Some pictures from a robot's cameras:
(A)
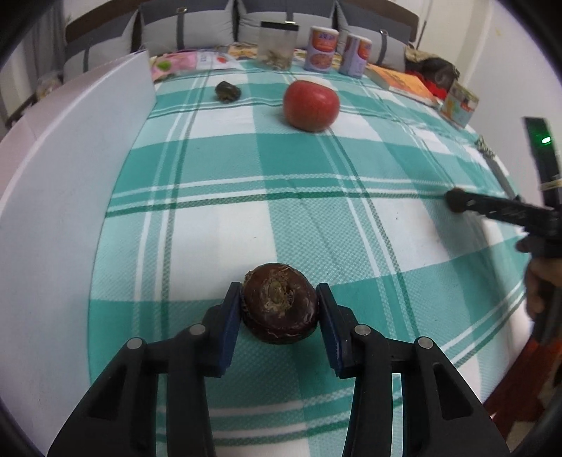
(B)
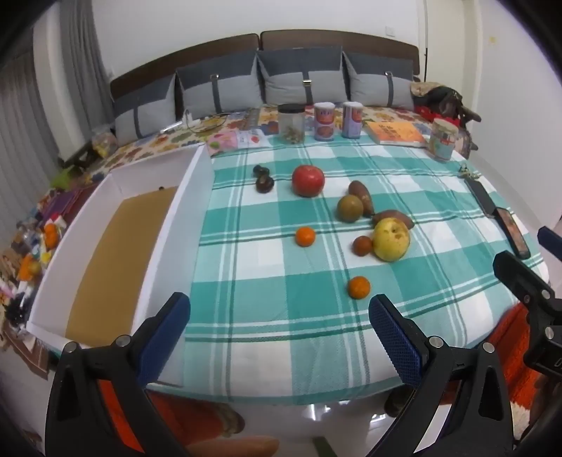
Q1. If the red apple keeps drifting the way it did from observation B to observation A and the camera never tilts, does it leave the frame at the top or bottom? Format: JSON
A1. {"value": "top"}

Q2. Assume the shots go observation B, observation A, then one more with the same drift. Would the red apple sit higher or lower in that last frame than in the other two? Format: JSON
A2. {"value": "higher"}

